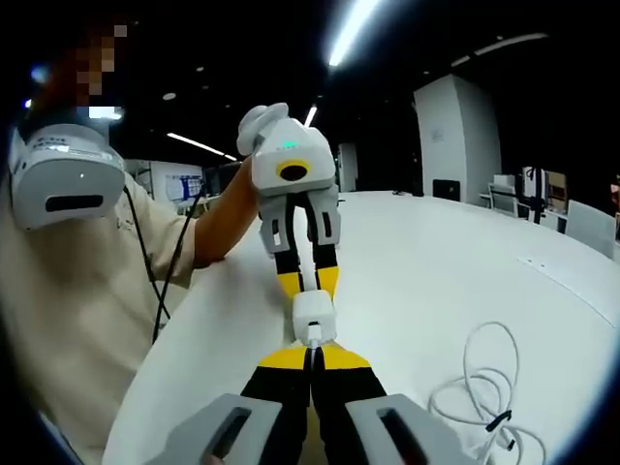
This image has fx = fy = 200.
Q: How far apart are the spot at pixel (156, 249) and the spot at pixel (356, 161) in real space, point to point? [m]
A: 5.367 metres
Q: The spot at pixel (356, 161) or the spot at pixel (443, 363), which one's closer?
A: the spot at pixel (443, 363)
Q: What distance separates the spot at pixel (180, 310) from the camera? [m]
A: 0.218 metres
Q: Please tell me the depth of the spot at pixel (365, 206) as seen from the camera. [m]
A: 0.938 metres
